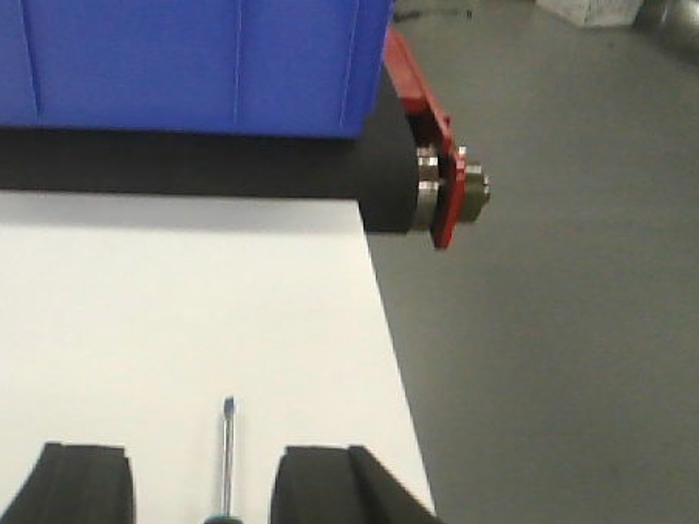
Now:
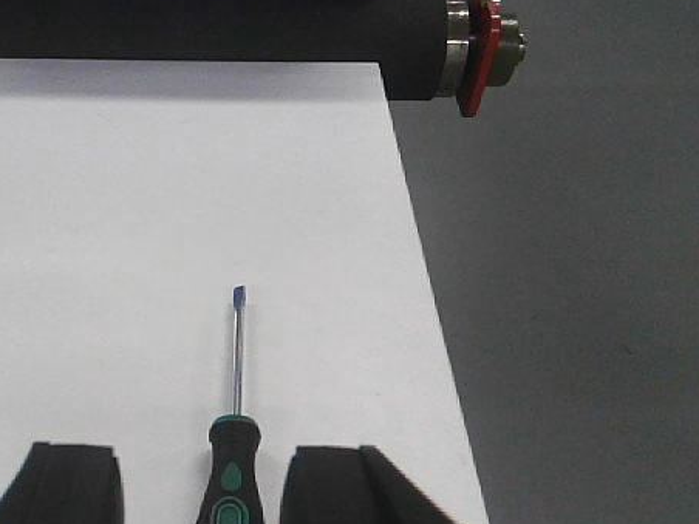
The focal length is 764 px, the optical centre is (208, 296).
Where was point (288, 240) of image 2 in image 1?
[275, 356]
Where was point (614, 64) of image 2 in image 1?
[585, 207]
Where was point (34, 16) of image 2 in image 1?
[48, 156]
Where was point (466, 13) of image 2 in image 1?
[435, 161]
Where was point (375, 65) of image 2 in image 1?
[354, 203]
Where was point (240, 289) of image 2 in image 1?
[230, 400]
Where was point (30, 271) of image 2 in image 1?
[36, 381]
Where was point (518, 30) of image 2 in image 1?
[482, 176]
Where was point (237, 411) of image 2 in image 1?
[226, 512]
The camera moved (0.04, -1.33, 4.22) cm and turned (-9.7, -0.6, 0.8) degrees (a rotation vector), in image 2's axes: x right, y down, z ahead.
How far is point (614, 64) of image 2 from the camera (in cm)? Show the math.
In image 1: (585, 207)
Lens distortion: small
With the camera's turn undone = (585, 207) rotated by (9.7, 0.6, -0.8) degrees = (607, 65)
Parallax in x = 607 − 614 = -7 px, too small to triangulate
Estimated depth ≈ 217.2 cm
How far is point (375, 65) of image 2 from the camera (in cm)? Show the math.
In image 1: (354, 203)
Lens distortion: small
With the camera's turn undone = (354, 203) rotated by (9.7, 0.6, -0.8) degrees = (366, 65)
Parallax in x = 366 − 375 = -9 px, too small to triangulate
Estimated depth ≈ 65.7 cm
